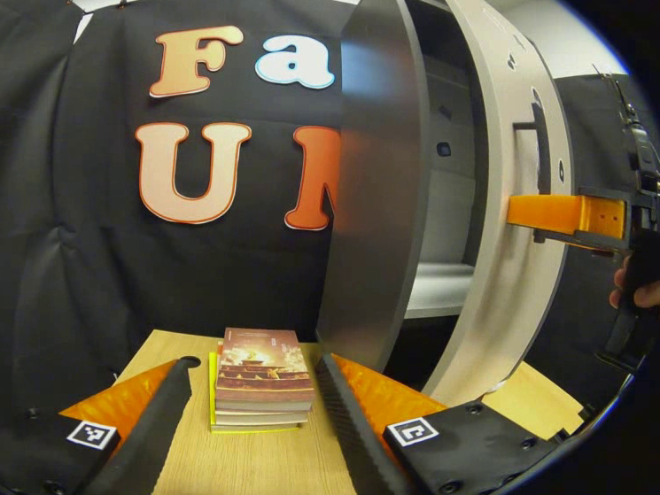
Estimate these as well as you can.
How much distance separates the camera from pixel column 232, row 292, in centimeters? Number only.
76.9
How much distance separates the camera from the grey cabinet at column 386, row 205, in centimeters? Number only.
39.0
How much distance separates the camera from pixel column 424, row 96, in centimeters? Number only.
28.4
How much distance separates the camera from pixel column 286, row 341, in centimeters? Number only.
60.6
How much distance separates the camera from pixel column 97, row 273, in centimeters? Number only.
63.7
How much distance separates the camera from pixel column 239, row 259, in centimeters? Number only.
75.0
